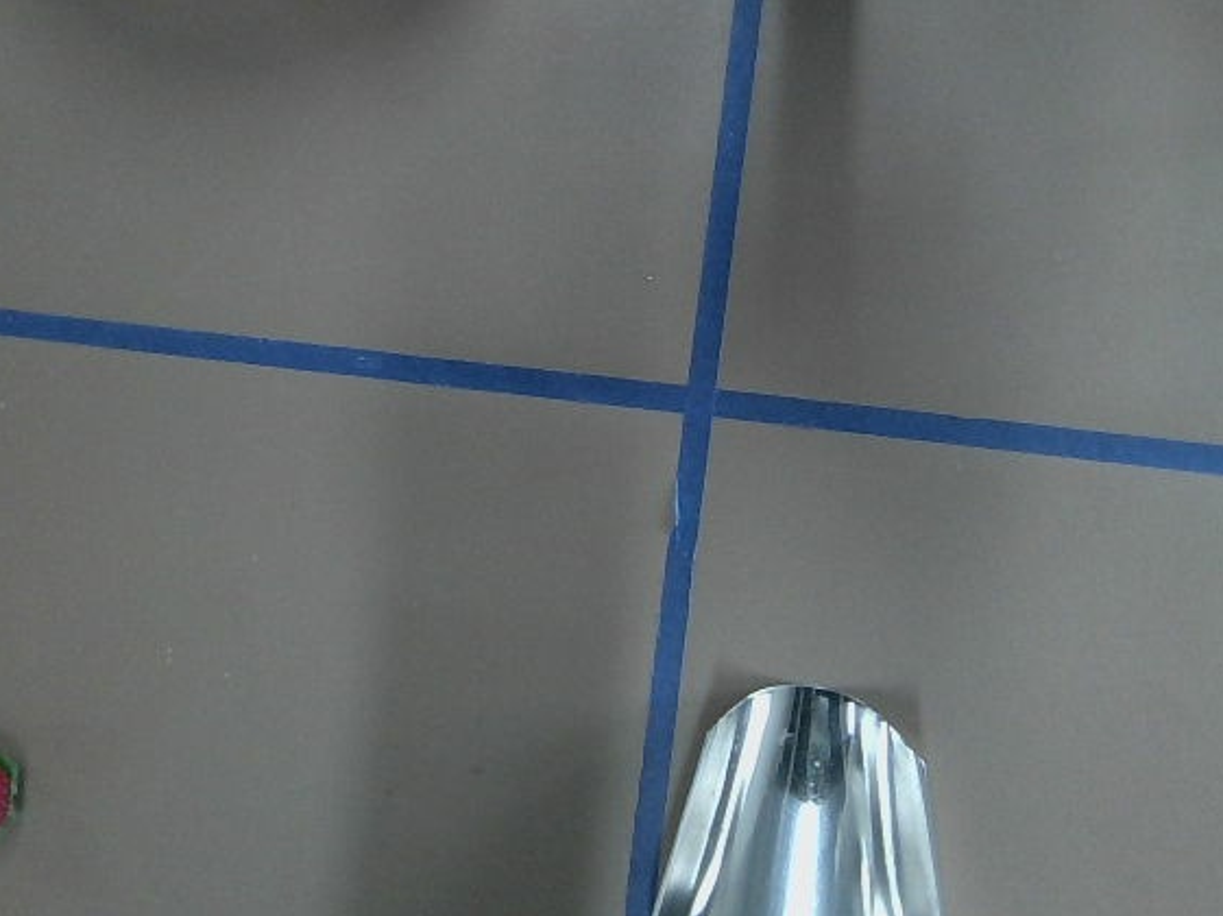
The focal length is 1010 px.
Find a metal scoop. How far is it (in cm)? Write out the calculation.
Location: (805, 840)
Edge pixels: (683, 812), (927, 812)
Size in pixels = 927 - 683 = 244 px
Actual size ~ 8.0 cm
Distance = focal length * actual size / size in pixels = 1010 * 8.0 / 244 = 33.1 cm
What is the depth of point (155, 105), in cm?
37.4
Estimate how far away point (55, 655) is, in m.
0.370
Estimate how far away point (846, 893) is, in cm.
32.2
